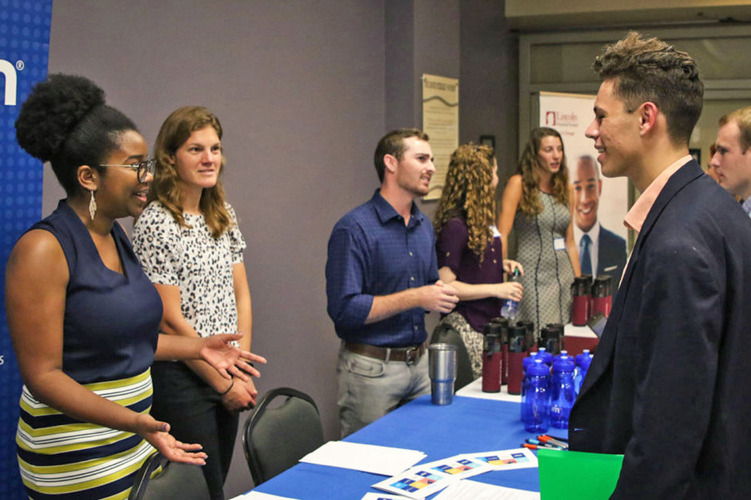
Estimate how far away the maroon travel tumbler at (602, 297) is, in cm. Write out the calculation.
Endpoints: (602, 276), (601, 315)
True size ≈ 20.9 cm
Size in pixels = √((602 - 601)² + (315 - 276)²) = 39 px
Focal length ≈ 740 px
Depth = focal length · true size / size in pixels = 740 · 20.9 / 39 = 396.6 cm
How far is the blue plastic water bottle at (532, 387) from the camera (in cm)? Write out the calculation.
Endpoints: (533, 354), (533, 430)
True size ≈ 25.1 cm
Size in pixels = 430 - 354 = 76 px
Depth = focal length · true size / size in pixels = 740 · 25.1 / 76 = 244.4 cm
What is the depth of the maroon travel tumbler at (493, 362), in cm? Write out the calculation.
Endpoints: (492, 324), (492, 393)
True size ≈ 26.3 cm
Size in pixels = 393 - 324 = 69 px
Depth = focal length · true size / size in pixels = 740 · 26.3 / 69 = 282.1 cm
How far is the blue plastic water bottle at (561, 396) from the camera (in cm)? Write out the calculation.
Endpoints: (565, 354), (561, 429)
True size ≈ 24.2 cm
Size in pixels = √((565 - 561)² + (429 - 354)²) = 75 px
Depth = focal length · true size / size in pixels = 740 · 24.2 / 75 = 238.8 cm
